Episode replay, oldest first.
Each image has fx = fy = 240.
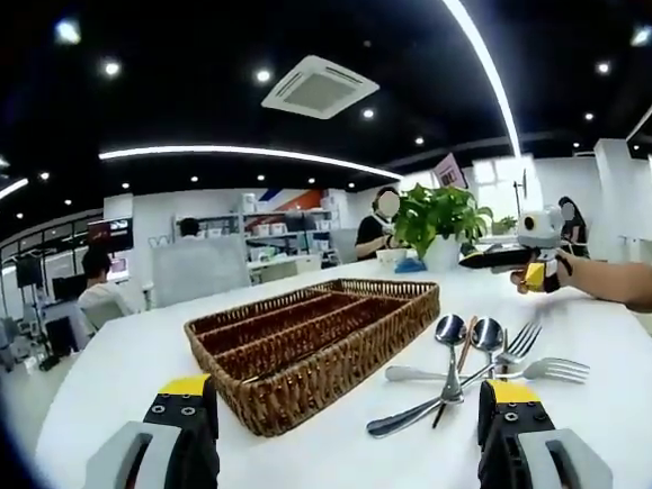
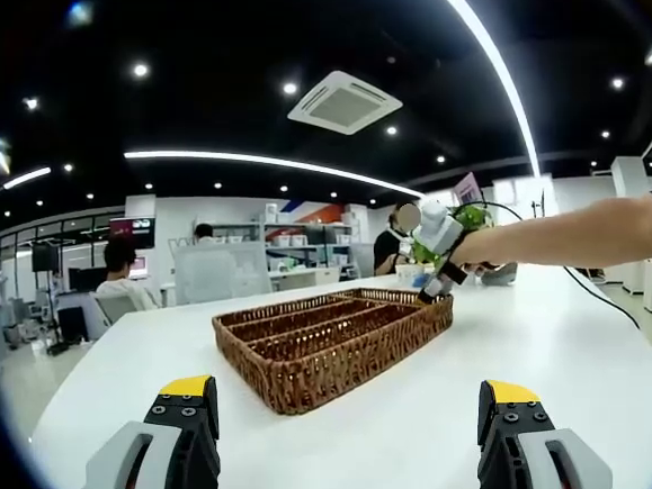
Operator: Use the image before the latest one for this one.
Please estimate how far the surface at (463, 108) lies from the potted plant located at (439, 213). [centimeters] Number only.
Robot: 276.5
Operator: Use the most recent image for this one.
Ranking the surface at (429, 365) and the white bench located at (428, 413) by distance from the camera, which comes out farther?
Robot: surface at (429, 365)
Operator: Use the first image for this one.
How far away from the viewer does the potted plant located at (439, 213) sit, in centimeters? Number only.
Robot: 68.4
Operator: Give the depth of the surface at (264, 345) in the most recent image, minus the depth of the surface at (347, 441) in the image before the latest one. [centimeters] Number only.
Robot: 11.7
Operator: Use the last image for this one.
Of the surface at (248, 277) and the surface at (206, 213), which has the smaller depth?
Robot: surface at (248, 277)
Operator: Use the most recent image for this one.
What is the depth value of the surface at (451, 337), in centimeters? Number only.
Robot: 28.8
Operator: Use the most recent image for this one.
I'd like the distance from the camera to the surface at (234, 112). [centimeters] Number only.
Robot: 225.0
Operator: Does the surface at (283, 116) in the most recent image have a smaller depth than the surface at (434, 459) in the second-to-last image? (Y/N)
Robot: N.
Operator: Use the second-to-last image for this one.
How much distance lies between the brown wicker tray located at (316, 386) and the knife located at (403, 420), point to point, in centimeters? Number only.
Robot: 7.5
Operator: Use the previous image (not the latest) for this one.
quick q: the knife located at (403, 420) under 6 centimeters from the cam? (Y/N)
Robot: N.
